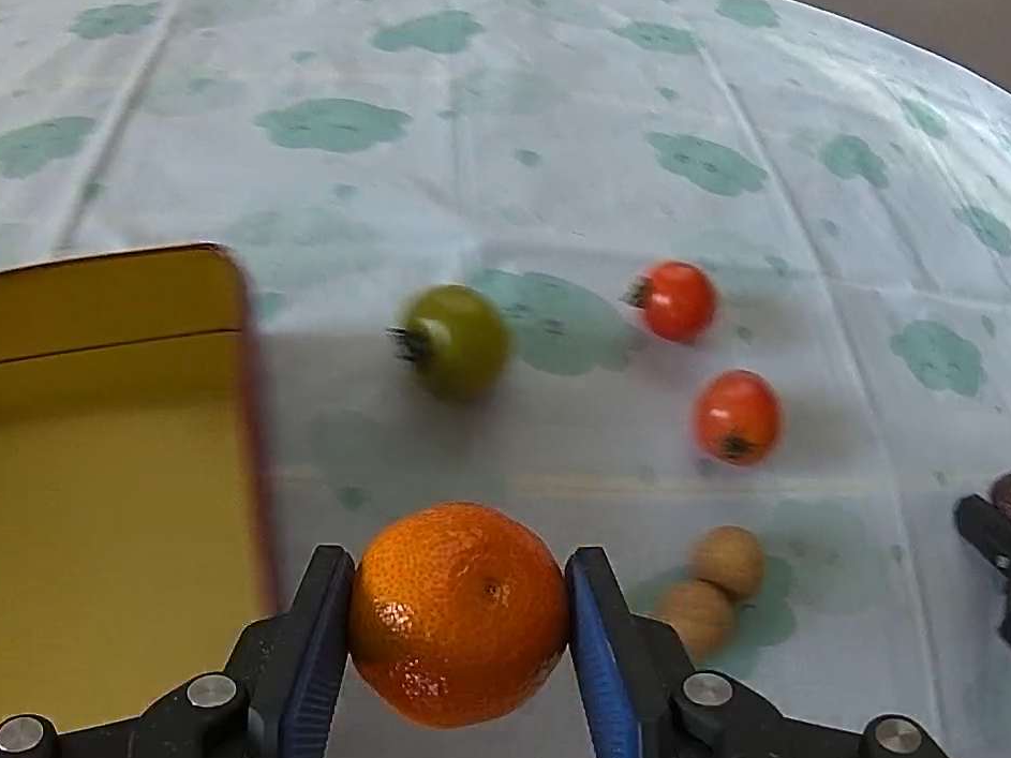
Edge to edge, the round green tomato at <454, 341> spans 3 centimetres.
In this image, the depth of the round green tomato at <454, 341> is roughly 20 centimetres.
